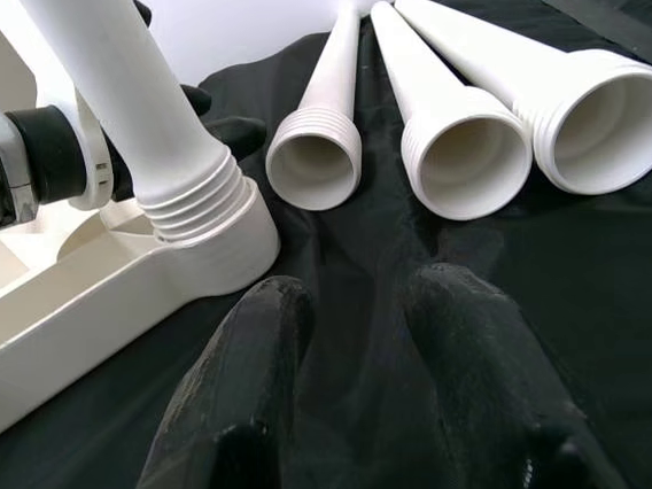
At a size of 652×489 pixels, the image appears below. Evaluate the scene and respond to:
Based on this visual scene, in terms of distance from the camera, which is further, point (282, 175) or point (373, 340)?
point (282, 175)

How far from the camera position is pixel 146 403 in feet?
0.684

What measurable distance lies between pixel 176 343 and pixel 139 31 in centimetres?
14.3

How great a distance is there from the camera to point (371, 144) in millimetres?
299

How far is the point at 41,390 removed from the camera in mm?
224

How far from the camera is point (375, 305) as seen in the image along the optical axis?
20.1cm

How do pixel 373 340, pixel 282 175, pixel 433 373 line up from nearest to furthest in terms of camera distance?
1. pixel 433 373
2. pixel 373 340
3. pixel 282 175

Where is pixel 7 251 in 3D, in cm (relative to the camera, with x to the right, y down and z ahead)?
(-23.3, 0.5, 33.5)

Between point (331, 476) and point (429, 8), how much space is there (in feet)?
1.332

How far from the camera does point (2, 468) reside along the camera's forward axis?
21.0cm

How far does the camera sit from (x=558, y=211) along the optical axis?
20.0 cm

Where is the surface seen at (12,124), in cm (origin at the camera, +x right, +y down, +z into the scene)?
(-14.2, -5.4, 20.8)

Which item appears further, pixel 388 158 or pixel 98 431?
pixel 388 158

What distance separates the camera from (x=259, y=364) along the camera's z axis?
65 millimetres

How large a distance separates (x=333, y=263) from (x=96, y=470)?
13.6 cm

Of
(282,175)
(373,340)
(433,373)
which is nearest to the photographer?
(433,373)

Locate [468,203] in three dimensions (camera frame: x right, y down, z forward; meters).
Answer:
(0.067, -0.019, 0.218)

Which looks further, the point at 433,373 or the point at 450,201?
the point at 450,201

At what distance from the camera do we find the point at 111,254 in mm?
260

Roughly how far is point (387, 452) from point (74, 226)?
0.237 m

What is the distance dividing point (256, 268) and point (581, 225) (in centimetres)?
15.0

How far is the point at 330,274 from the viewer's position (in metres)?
0.224

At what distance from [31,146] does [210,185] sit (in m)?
0.085
